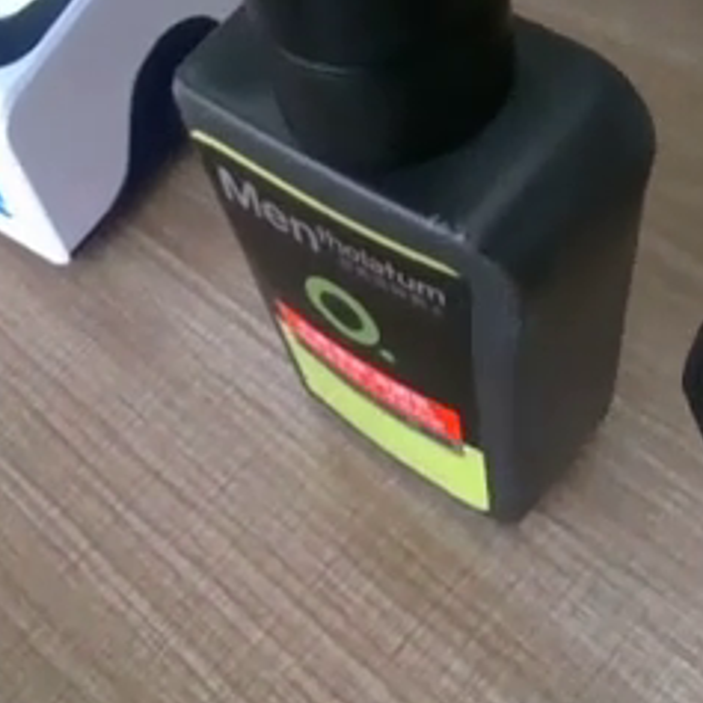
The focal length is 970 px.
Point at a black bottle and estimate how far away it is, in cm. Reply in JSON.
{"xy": [425, 137], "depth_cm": 12.2}
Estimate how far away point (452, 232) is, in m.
0.12
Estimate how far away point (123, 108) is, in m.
0.24
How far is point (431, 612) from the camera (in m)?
0.20
